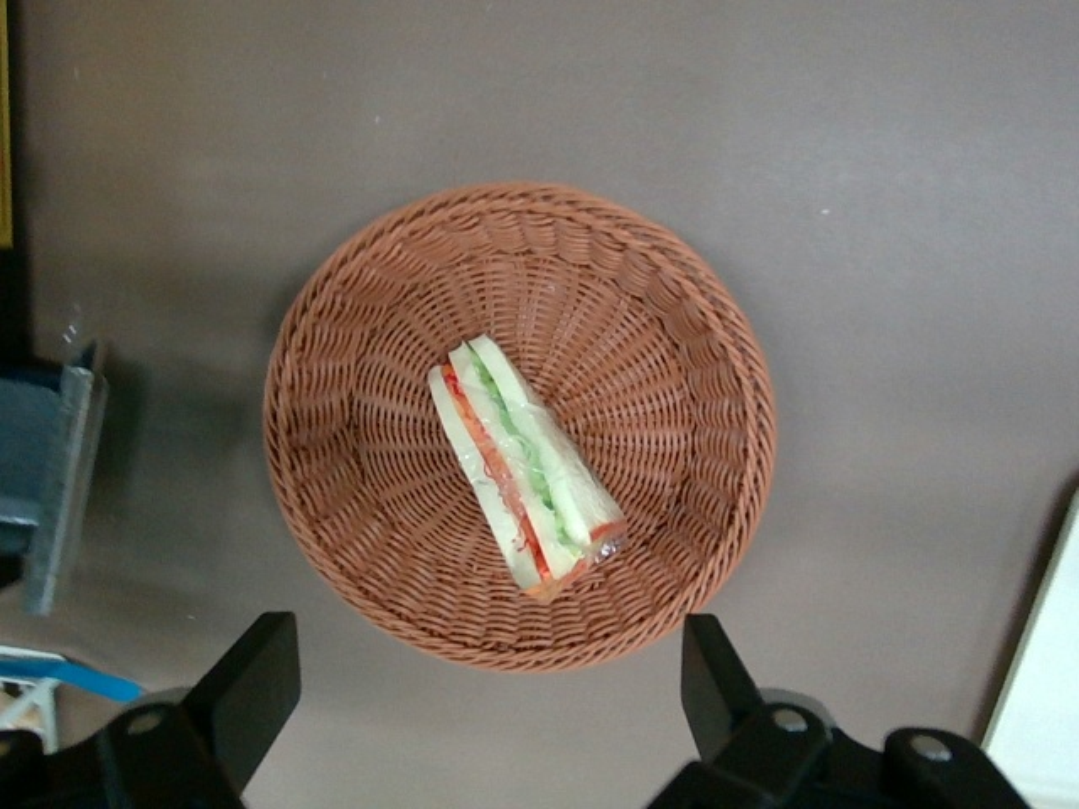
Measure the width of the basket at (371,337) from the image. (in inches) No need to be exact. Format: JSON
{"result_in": 11}
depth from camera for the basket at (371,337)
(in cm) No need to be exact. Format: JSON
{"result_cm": 41}
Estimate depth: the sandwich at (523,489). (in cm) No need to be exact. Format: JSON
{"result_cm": 33}
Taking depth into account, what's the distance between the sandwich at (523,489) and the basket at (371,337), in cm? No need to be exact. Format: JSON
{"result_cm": 15}
